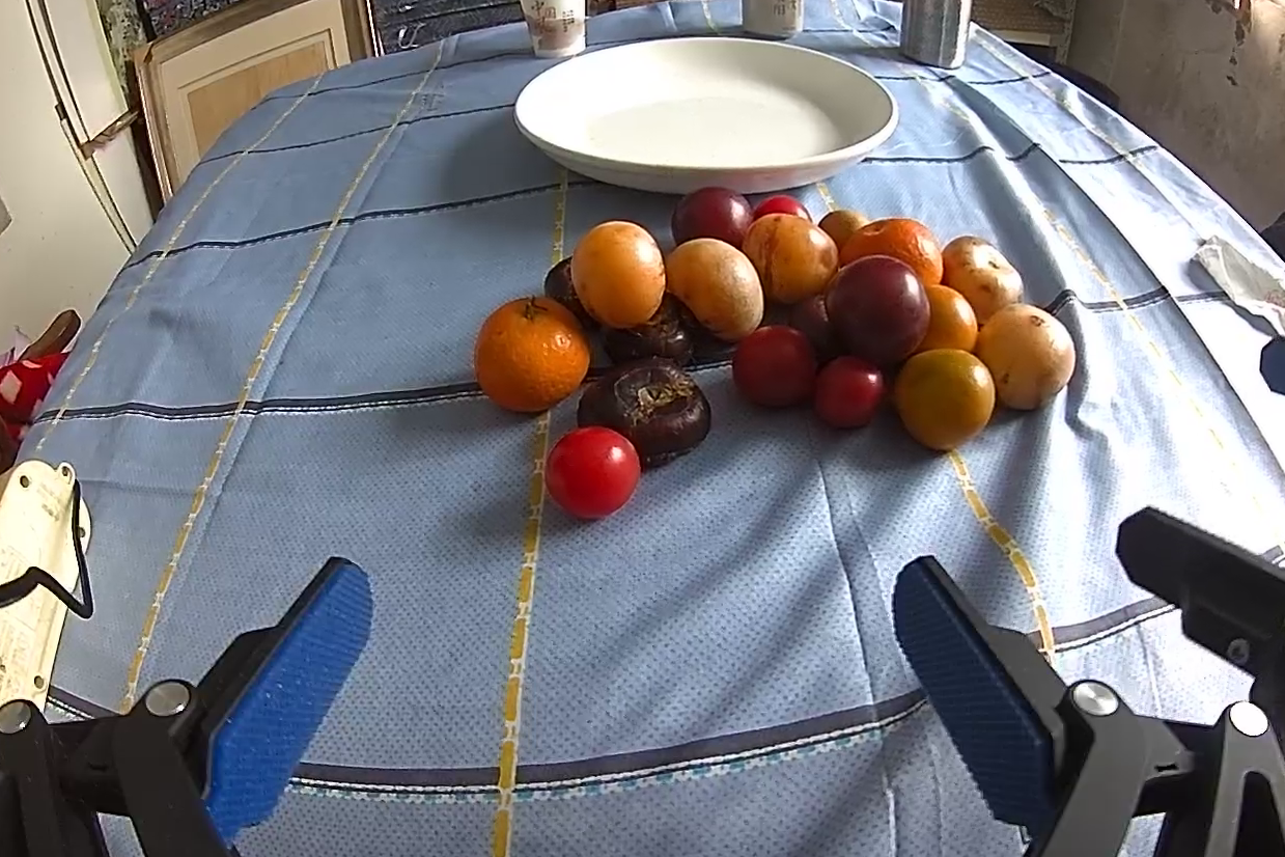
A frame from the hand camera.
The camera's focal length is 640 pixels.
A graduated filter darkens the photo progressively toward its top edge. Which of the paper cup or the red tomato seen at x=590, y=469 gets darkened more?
the paper cup
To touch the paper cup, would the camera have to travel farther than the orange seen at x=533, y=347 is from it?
yes
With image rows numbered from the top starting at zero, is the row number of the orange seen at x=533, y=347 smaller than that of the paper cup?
no
